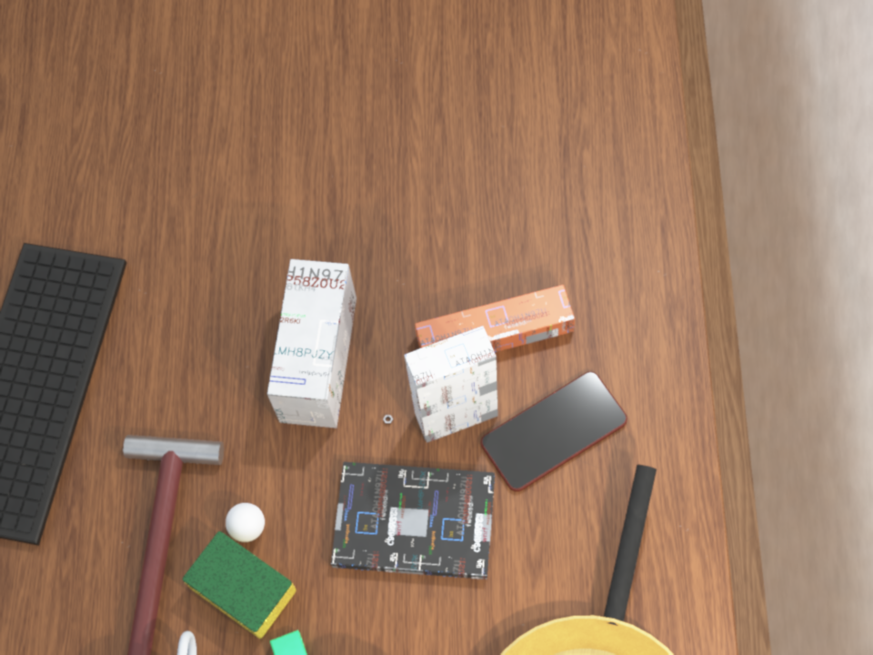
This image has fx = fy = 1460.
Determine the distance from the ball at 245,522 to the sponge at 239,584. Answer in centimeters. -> 7
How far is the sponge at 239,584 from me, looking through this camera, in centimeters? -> 158
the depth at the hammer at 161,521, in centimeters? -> 162
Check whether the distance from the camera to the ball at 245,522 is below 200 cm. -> Yes.
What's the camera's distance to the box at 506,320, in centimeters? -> 168
